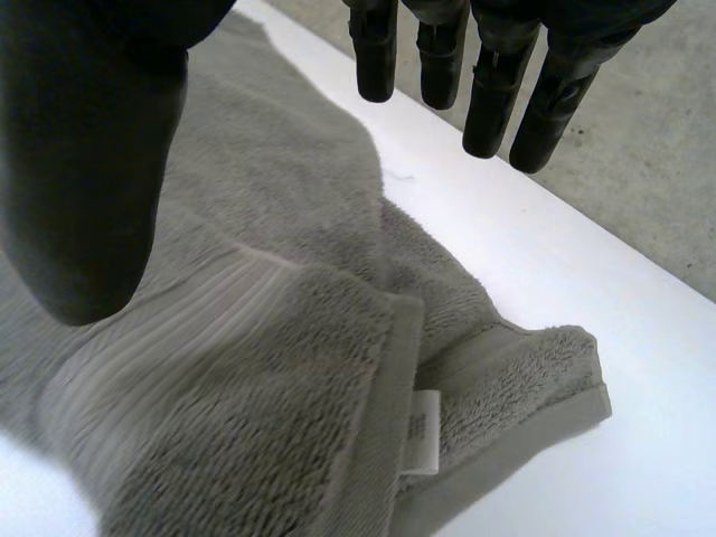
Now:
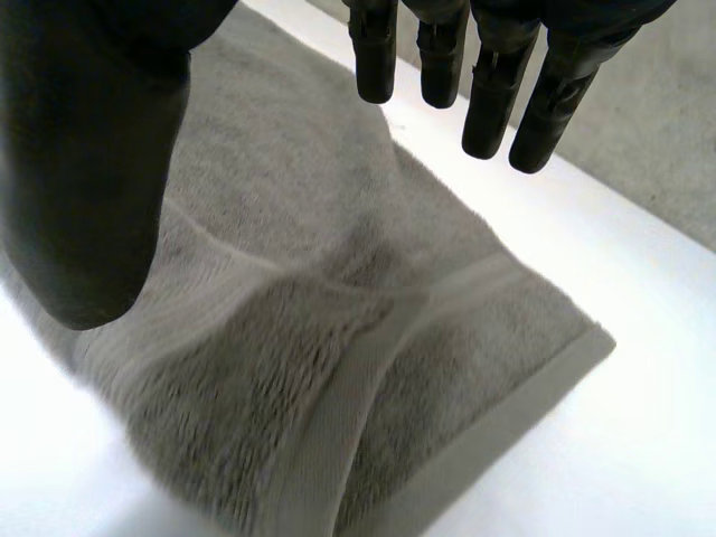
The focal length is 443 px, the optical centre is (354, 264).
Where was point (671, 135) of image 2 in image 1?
[712, 196]
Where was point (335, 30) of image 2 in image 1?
[340, 64]
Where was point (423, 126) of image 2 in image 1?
[419, 171]
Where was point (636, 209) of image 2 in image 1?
[667, 278]
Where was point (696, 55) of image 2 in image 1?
out of view
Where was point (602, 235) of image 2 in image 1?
[624, 310]
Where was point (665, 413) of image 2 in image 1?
out of view
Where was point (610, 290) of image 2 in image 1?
[629, 384]
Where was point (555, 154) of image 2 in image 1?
[574, 209]
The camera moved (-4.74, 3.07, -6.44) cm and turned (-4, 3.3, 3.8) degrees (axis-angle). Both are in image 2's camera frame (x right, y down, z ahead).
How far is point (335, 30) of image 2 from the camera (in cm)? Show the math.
In image 1: (340, 64)
Lens distortion: small
Without the rotation = (340, 64) rotated by (4, -3.3, -3.8) degrees = (299, 27)
Disparity in x = 299 - 335 = -36 px
Pixels from centre = 299 - 354 = -55 px
Depth = (focal length × move right - pixels from centre × move ahead) / disparity = (443 × (-4.74) - (-55) × (-6.44)) / (-36) = (-2099.82 - 354.2) / (-36) = -2454.02 / (-36) = 68.2 cm
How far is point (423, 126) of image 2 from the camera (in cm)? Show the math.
In image 1: (419, 171)
Lens distortion: small
Without the rotation = (419, 171) rotated by (4, -3.3, -3.8) degrees = (387, 136)
Disparity in x = 387 - 423 = -36 px
Pixels from centre = 387 - 354 = 33 px
Depth = (focal length × move right - pixels from centre × move ahead) / disparity = (443 × (-4.74) - 33 × (-6.44)) / (-36) = (-2099.82 - (-212.52)) / (-36) = -1887.3 / (-36) = 52.4 cm
